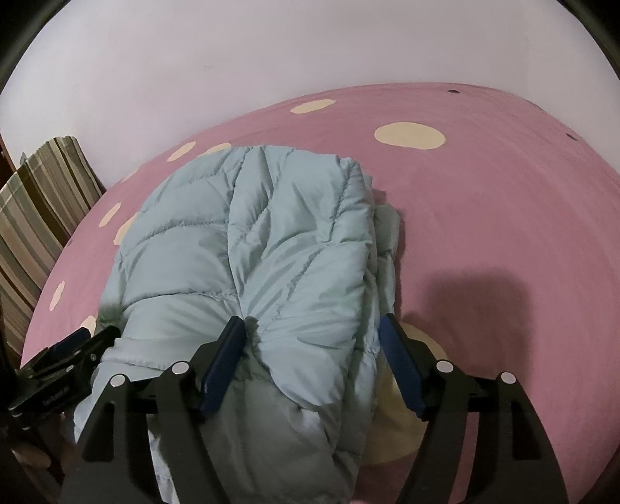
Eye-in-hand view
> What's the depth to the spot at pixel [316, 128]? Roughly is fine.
33 cm.
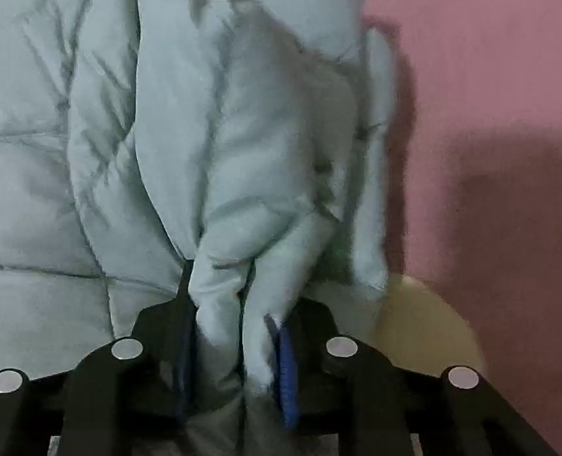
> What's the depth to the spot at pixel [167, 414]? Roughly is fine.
7 cm.
